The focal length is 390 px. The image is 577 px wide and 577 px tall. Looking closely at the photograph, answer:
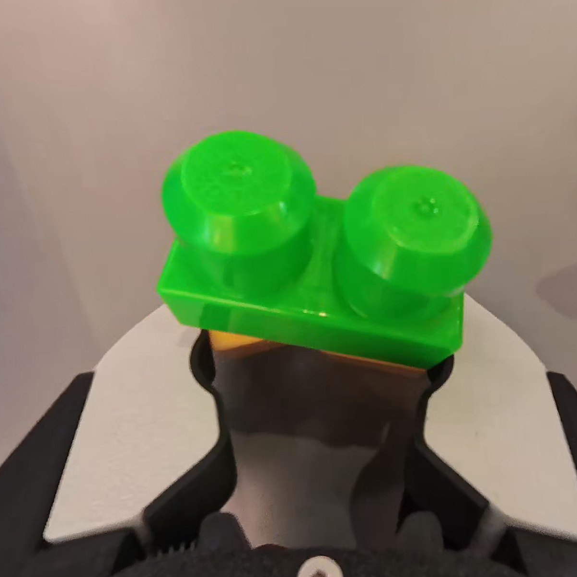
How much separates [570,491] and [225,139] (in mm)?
83

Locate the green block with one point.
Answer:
[314,252]

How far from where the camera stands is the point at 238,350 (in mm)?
117

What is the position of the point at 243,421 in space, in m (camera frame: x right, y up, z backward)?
(-0.015, -0.049, -0.140)

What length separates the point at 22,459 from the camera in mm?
72

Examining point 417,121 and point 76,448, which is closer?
point 76,448

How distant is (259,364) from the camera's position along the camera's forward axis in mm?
145

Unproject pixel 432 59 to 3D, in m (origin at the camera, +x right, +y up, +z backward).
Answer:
(0.064, 0.098, -0.168)

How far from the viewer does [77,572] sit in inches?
2.13

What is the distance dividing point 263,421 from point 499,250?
0.11m

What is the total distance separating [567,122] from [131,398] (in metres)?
0.19

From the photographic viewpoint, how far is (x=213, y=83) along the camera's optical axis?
0.18 metres

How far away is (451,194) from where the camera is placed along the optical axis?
0.215 ft

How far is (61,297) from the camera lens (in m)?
0.16

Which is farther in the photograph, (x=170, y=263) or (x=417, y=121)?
(x=417, y=121)

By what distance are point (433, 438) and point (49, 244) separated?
16.2cm

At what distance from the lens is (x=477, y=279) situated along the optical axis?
0.14 metres

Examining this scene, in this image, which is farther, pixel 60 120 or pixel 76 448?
pixel 60 120
